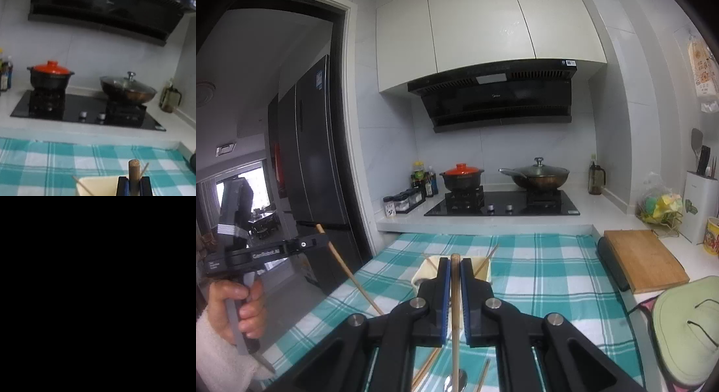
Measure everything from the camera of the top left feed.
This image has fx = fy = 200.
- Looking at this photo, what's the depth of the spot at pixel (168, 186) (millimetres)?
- 582 mm
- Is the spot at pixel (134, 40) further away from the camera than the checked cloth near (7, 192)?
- Yes
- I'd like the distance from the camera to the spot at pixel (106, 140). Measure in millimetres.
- 778 mm
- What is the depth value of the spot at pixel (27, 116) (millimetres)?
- 797 mm
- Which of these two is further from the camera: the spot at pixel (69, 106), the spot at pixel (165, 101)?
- The spot at pixel (165, 101)
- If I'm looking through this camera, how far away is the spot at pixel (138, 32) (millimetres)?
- 1150 mm
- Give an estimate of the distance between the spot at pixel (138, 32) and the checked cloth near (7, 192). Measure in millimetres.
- 1077 mm
